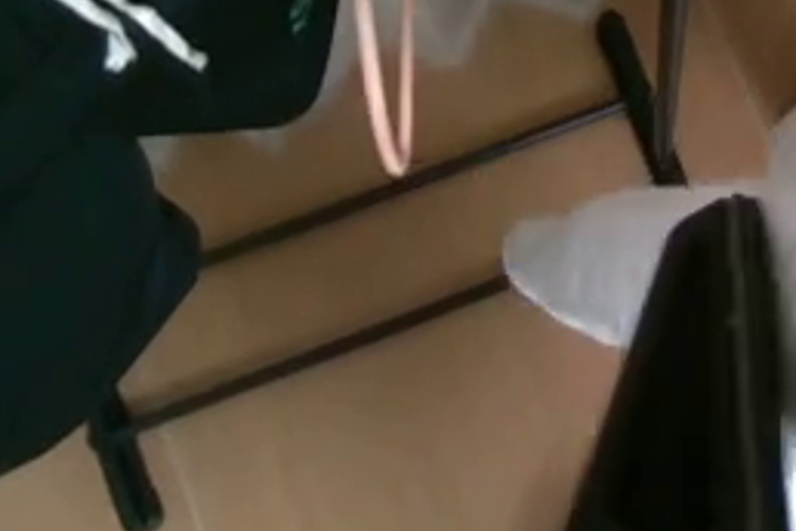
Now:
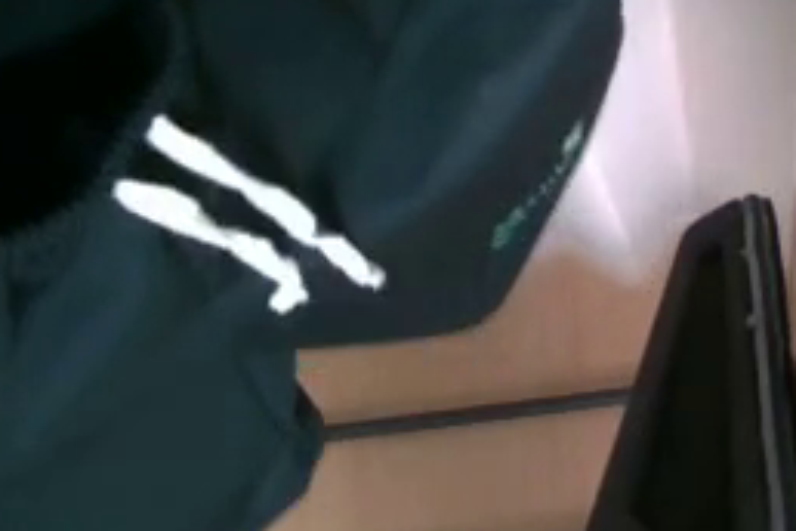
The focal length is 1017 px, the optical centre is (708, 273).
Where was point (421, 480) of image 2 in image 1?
[301, 281]
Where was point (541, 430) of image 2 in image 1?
[400, 211]
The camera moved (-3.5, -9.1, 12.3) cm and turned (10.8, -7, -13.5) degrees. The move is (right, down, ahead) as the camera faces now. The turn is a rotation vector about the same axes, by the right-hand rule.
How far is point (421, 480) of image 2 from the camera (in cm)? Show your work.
In image 1: (301, 281)
Lens distortion: small
Corrected for the turn = (301, 281) rotated by (-10.8, 7, 13.5) degrees = (422, 390)
Shift in y = 390 − 480 = -90 px
Pixels from centre = 390 − 273 = 117 px
Depth = (focal length × move down − pixels from centre × move ahead) ÷ shift = (1017 × (-9.1) − 117 × 12.3) ÷ (-90) = (-9254.7 − 1439.1) ÷ (-90) = -10693.8 ÷ (-90) = 118.8 cm
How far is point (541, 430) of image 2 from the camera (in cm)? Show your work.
In image 1: (400, 211)
Lens distortion: small
Corrected for the turn = (400, 211) rotated by (-10.8, 7, 13.5) degrees = (531, 347)
Shift in y = 347 − 430 = -83 px
Pixels from centre = 347 − 273 = 74 px
Depth = (focal length × move down − pixels from centre × move ahead) ÷ shift = (1017 × (-9.1) − 74 × 12.3) ÷ (-83) = (-9254.7 − 910.2) ÷ (-83) = -10164.9 ÷ (-83) = 122.5 cm
